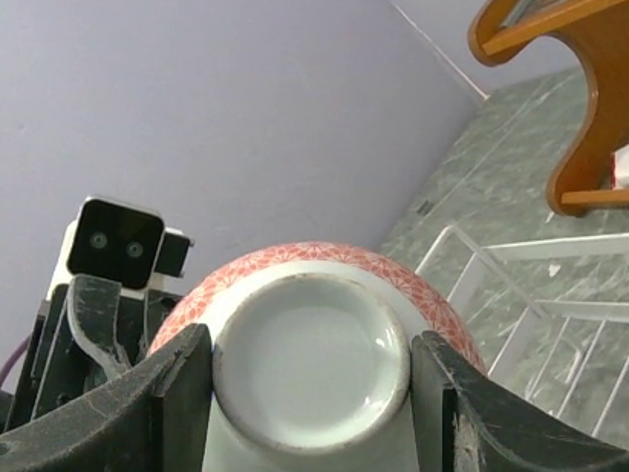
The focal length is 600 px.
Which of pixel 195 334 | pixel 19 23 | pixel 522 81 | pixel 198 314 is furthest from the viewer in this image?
pixel 522 81

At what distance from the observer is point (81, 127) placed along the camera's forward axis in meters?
0.694

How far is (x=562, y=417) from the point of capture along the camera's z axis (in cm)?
37.4

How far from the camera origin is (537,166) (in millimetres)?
602

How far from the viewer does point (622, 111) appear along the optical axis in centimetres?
50.5

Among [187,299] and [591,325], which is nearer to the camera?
[187,299]

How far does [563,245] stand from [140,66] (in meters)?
0.557

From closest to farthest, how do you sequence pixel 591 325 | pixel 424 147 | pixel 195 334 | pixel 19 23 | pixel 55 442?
pixel 55 442 < pixel 195 334 < pixel 591 325 < pixel 19 23 < pixel 424 147

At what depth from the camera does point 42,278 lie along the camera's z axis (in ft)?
2.249

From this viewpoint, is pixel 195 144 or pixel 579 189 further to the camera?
pixel 195 144

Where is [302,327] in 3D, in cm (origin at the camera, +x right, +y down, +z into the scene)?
(-0.3, 2.3, 15.1)

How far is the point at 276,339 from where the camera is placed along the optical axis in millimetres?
149

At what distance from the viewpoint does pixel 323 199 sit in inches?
31.19

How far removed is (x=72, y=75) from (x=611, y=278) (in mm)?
589

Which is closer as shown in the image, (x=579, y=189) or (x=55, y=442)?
(x=55, y=442)

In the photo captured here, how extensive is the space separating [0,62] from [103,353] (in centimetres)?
55.3

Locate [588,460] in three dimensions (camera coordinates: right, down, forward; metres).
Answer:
(0.030, 0.025, 0.064)

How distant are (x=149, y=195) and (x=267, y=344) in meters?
0.605

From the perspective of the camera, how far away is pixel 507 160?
661 millimetres

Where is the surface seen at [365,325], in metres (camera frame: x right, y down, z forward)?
(0.013, 0.022, 0.150)

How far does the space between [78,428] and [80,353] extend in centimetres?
17.5

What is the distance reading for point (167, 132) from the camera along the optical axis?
2.379 feet

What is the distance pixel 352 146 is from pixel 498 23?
36.1 cm
